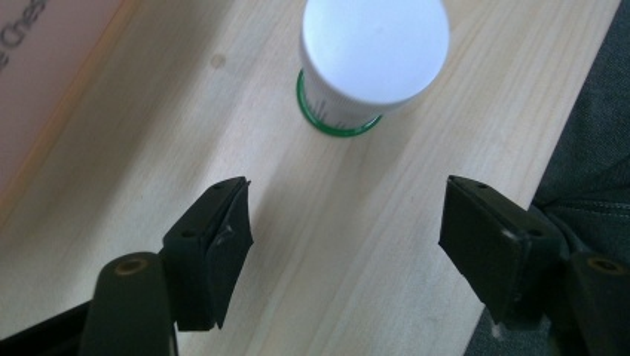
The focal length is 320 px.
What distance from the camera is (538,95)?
151 mm

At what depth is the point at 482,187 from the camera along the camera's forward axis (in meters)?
0.089

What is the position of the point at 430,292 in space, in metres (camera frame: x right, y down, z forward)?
(0.050, 0.050, 0.141)

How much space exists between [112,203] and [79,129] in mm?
32

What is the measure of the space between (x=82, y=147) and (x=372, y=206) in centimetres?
12.0

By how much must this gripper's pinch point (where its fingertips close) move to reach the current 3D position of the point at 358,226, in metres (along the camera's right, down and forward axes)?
(0.009, 0.013, 0.025)

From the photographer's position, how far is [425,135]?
14.4 cm

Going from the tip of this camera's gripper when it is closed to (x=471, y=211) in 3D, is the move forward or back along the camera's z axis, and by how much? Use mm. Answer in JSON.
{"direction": "back", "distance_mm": 30}

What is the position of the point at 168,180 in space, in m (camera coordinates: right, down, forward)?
(-0.059, 0.001, 0.130)

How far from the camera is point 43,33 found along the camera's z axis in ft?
0.333

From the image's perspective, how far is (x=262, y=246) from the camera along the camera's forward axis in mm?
134

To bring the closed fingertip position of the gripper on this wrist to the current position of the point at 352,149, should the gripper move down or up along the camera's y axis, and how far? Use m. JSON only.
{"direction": "up", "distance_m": 0.020}

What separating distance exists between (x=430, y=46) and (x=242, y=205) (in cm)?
6.8

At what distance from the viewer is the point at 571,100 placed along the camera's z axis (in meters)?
0.152

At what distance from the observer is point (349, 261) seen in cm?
13.8

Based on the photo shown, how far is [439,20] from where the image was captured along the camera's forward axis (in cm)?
8.8

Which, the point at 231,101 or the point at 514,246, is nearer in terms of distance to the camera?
the point at 514,246

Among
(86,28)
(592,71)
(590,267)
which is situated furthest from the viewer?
(592,71)

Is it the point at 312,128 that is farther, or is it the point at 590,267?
the point at 312,128

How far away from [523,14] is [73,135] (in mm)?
206

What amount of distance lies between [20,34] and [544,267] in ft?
0.492

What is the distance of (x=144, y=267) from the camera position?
2.56 inches

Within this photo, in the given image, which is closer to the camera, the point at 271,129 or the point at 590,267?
the point at 590,267

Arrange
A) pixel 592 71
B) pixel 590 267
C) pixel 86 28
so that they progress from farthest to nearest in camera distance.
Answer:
pixel 592 71
pixel 86 28
pixel 590 267

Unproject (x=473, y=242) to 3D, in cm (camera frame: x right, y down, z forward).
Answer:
(4.1, 1.7, 8.3)

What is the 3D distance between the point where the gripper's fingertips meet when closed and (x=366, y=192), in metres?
0.029

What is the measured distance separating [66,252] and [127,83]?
71 millimetres
